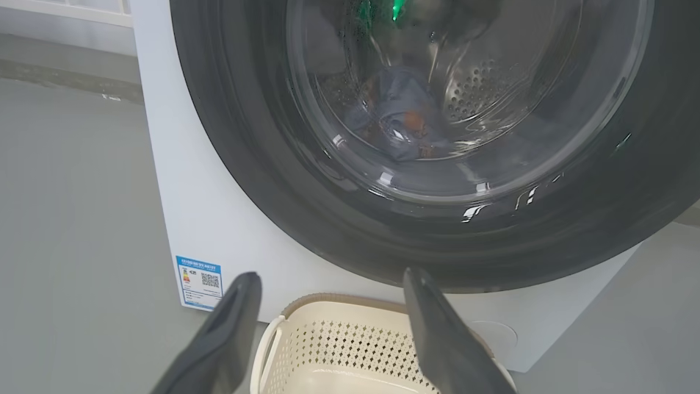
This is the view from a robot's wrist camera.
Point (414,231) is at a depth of 38.5 centimeters.
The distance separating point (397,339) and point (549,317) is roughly 21.1 centimeters.
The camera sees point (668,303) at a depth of 78.2 centimeters.
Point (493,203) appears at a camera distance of 37.3 centimeters.
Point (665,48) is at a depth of 27.5 centimeters.
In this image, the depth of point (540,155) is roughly 36.7 centimeters.
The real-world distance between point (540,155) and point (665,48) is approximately 12.7 centimeters.
